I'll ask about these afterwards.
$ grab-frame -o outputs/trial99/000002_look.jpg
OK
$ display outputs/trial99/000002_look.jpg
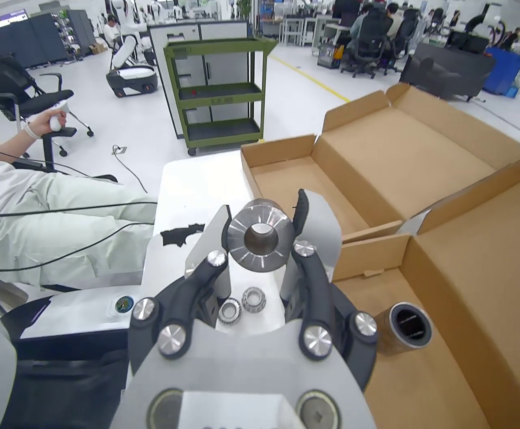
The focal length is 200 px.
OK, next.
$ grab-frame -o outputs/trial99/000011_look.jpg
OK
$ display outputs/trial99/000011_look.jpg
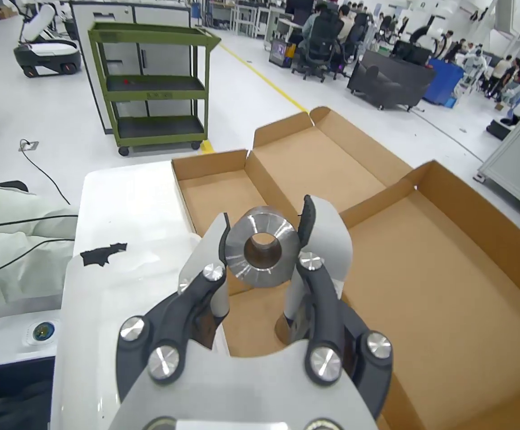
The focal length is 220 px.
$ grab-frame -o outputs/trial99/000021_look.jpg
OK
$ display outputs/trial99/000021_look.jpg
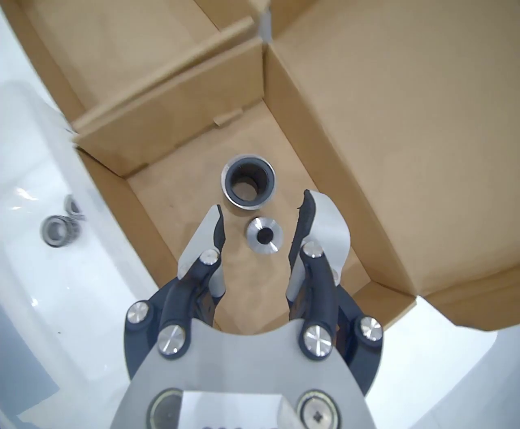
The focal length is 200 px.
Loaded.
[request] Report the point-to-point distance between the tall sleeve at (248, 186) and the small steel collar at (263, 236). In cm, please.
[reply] Around 7.3 centimeters.
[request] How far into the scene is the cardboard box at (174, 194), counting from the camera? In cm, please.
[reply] Close to 23.6 centimeters.
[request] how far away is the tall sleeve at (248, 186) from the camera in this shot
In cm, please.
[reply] The tall sleeve at (248, 186) sits about 24.0 centimeters away.
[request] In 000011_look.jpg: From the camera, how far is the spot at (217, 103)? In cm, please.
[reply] I'd estimate 224.8 centimeters.
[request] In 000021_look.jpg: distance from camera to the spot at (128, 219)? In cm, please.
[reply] 18.6 centimeters from the camera.
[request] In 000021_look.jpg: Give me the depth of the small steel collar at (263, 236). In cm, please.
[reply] Looks like 19.6 centimeters.
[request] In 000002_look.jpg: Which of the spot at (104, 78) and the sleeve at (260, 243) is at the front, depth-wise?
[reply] Pretty sure it's the sleeve at (260, 243).
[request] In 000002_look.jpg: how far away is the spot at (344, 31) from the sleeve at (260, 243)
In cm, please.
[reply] Estimated: 418.9 centimeters.
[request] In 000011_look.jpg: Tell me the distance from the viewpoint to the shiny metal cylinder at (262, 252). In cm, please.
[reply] It's 11.5 centimeters away.
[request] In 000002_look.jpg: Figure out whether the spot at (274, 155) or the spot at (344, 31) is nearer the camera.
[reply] The nearer one is the spot at (274, 155).
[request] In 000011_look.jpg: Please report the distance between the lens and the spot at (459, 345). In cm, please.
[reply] It's about 25.8 centimeters away.
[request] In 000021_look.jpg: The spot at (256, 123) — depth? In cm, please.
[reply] Depth: 24.3 centimeters.
